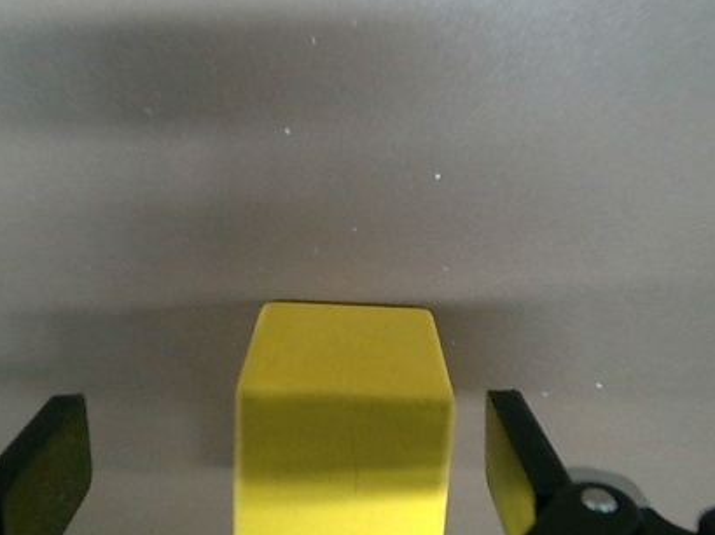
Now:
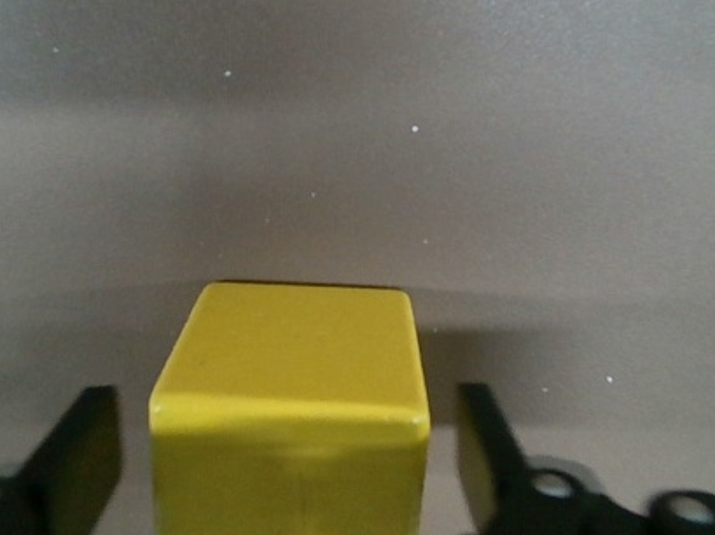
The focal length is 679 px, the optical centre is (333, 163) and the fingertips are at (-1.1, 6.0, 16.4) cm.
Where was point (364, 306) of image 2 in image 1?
[397, 321]
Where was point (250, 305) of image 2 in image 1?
[304, 320]
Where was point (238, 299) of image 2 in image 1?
[294, 316]
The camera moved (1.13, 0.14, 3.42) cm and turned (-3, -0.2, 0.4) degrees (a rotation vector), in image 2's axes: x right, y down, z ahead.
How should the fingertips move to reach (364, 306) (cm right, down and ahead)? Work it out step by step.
Match in image 1: (397, 321)
Lens distortion: small
With the camera's turn undone = (397, 321) rotated by (3, 0.2, -0.4) degrees = (400, 284)
Shift in x = 400 - 364 = 36 px
Pixels from centre = 400 - 333 = 67 px
Depth = (focal length * move right - pixels from centre * move ahead) / shift = (679 * 1.13 - 67 * 3.42) / 36 = (767.27 - 229.14) / 36 = 538.13 / 36 = 14.9 cm
Right of the camera = (x - centre x) * depth / focal length = (364 - 333) * 14.9 / 679 = 0.7 cm
Down from the camera = (y - centre y) * depth / focal length = (306 - 163) * 14.9 / 679 = 3.1 cm
Offset = (right, down, depth) - fingertips = (0.7, 3.1, 14.9) - (-1.1, 6.0, 16.4) = (1.8, -2.9, -1.5) cm
Between the fingers? no
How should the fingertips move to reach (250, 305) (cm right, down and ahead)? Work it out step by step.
Match in image 1: (304, 320)
Lens distortion: small
With the camera's turn undone = (304, 320) rotated by (3, 0.2, -0.4) degrees = (308, 283)
Shift in x = 308 - 250 = 58 px
Pixels from centre = 308 - 333 = -25 px
Depth = (focal length * move right - pixels from centre * move ahead) / shift = (679 * 1.13 - (-25) * 3.42) / 58 = (767.27 - (-85.5)) / 58 = 852.77 / 58 = 14.7 cm
Right of the camera = (x - centre x) * depth / focal length = (250 - 333) * 14.7 / 679 = -1.8 cm
Down from the camera = (y - centre y) * depth / focal length = (305 - 163) * 14.7 / 679 = 3.1 cm
Offset = (right, down, depth) - fingertips = (-1.8, 3.1, 14.7) - (-1.1, 6.0, 16.4) = (-0.7, -2.9, -1.7) cm
Between the fingers? no
